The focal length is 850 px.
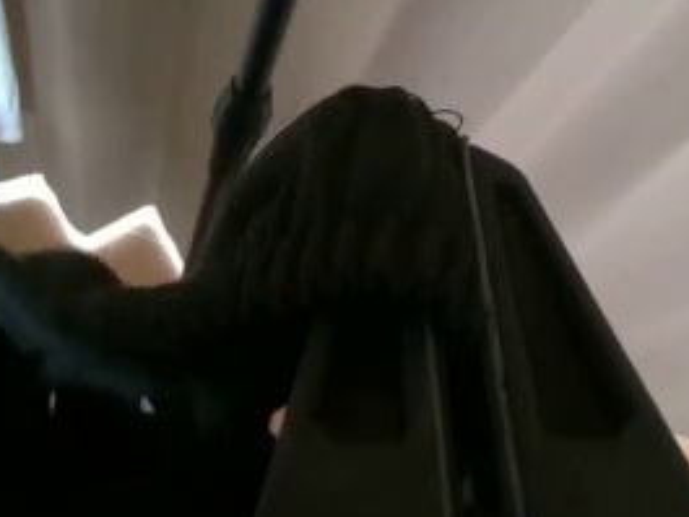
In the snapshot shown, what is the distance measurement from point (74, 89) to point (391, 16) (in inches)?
14.11

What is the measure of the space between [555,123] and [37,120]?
59.6cm

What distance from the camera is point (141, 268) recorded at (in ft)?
4.358

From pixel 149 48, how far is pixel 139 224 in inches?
18.32

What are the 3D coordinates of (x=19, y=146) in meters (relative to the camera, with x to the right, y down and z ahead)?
(-0.427, -0.148, 1.128)

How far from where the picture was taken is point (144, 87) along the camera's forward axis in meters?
0.988

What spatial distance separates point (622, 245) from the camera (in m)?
0.935

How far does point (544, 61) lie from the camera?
27.29 inches

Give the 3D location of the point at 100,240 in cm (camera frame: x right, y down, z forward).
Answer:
(-37.4, -2.9, 132.2)

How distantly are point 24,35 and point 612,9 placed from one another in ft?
1.852

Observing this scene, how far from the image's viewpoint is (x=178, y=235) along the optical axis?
1329 millimetres

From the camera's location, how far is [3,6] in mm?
804

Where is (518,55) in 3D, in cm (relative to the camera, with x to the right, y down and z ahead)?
(14.7, -17.1, 70.4)

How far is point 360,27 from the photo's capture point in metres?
0.814

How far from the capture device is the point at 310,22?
0.799 meters

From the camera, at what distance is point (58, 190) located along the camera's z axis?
1.199m
